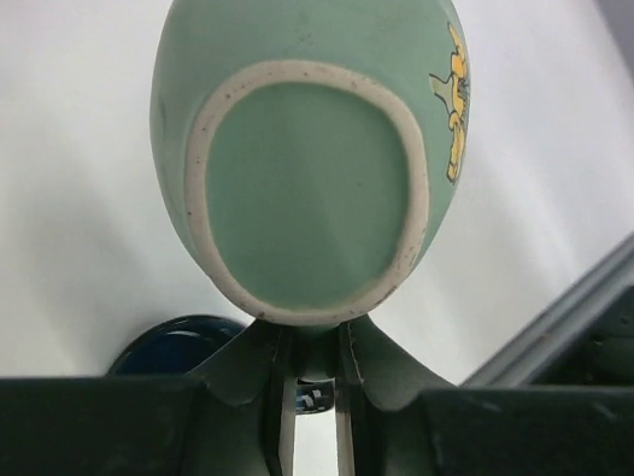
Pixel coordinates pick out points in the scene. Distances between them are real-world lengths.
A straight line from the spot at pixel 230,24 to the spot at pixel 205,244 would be 3.7 centimeters long.
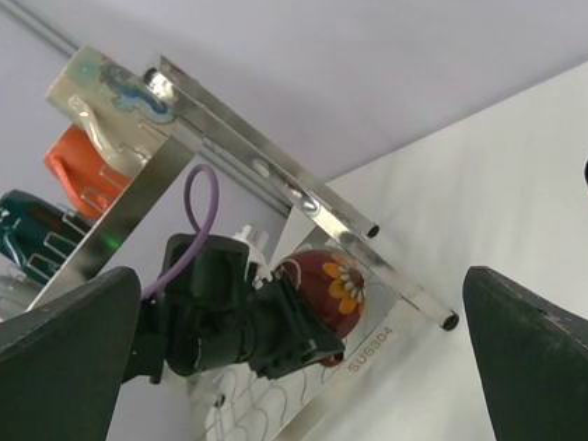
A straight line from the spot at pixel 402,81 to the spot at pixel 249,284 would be 43.6 centimeters long.
